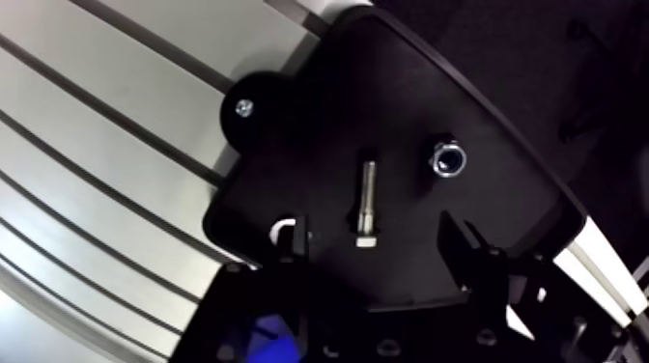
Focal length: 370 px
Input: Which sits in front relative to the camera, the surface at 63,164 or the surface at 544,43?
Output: The surface at 63,164 is nearer the lens.
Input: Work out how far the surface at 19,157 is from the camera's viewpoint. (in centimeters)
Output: Looks like 19.9 centimetres.
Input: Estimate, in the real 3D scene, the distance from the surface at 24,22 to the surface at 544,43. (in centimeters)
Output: I get 132.6 centimetres.
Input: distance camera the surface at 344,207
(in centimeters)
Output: Around 20.6 centimetres.
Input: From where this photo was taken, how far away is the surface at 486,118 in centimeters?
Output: Roughly 17.8 centimetres.
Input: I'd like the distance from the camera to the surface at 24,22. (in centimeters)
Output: 15.4 centimetres, roughly.
